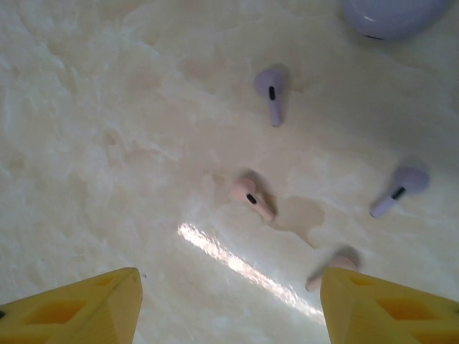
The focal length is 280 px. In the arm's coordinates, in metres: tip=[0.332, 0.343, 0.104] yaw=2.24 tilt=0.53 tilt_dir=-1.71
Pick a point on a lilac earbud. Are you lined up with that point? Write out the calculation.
Lilac earbud: pixel (270, 79)
Where the gripper would land: (284, 220)
Gap right in the image ≈ -0.006 m
Gap up in the image ≈ 0.085 m
Image right, in the arm's axes = (cos(yaw), sin(yaw)) = (cos(2.24), sin(2.24)) = (-0.620, 0.784)
Image up, in the arm's axes = (-sin(yaw), cos(yaw)) = (-0.784, -0.620)
Move = gap right * image right + gap up * image up = -0.006 * (-0.620, 0.784) + 0.085 * (-0.784, -0.620) = (-0.063, -0.057) m
New position = tip + move = (0.332, 0.343) + (-0.063, -0.057) = (0.269, 0.286) m
Distance to move = sqrt((-0.063)^2 + (-0.057)^2) = 0.085 m
Lined up (within 0.02 m)? 0.085 >= 0.02, so no
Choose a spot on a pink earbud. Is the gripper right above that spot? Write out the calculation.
Pink earbud: pixel (244, 190)
Where the gripper would land: (284, 220)
Gap right in the image ≈ -0.022 m
Gap up in the image ≈ 0.020 m
Image right, in the arm's axes = (cos(yaw), sin(yaw)) = (cos(2.24), sin(2.24)) = (-0.620, 0.784)
Image up, in the arm's axes = (-sin(yaw), cos(yaw)) = (-0.784, -0.620)
Move = gap right * image right + gap up * image up = -0.022 * (-0.620, 0.784) + 0.020 * (-0.784, -0.620) = (-0.002, -0.030) m
New position = tip + move = (0.332, 0.343) + (-0.002, -0.030) = (0.330, 0.313) m
Distance to move = sqrt((-0.002)^2 + (-0.030)^2) = 0.030 m
Lined up (within 0.02 m)? 0.030 >= 0.02, so no
